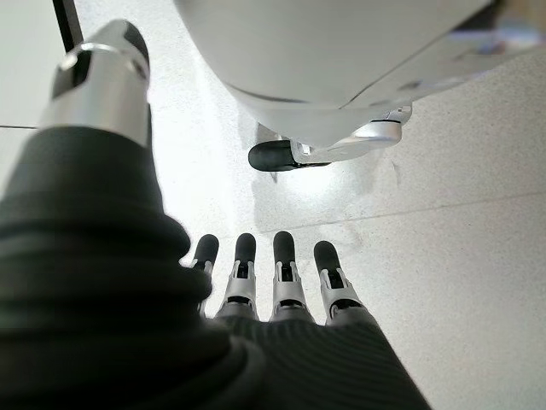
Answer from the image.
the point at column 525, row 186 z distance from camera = 19.7 inches
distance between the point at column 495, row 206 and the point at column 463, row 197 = 2.6 inches
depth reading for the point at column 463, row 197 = 20.7 inches
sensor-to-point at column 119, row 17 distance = 20.8 inches
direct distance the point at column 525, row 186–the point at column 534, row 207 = 1.9 inches
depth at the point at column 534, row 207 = 19.9 inches
